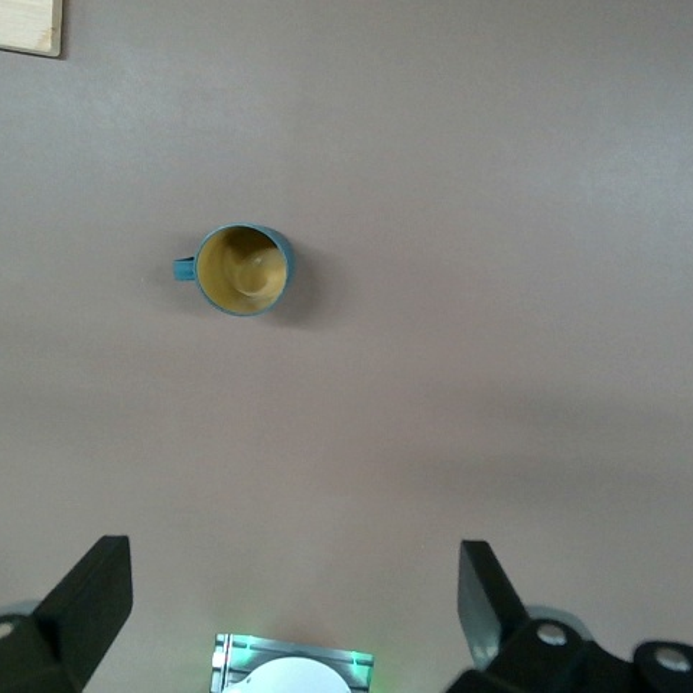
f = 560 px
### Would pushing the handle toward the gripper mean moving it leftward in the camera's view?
no

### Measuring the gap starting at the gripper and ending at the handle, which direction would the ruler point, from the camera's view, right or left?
left

